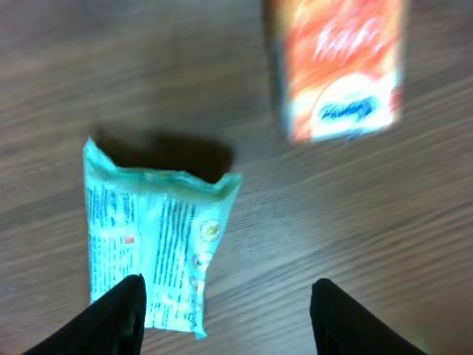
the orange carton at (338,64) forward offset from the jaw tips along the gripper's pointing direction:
3in
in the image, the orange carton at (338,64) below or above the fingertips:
above
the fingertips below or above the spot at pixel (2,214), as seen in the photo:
below
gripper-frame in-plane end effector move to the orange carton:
right 2in / up 2in
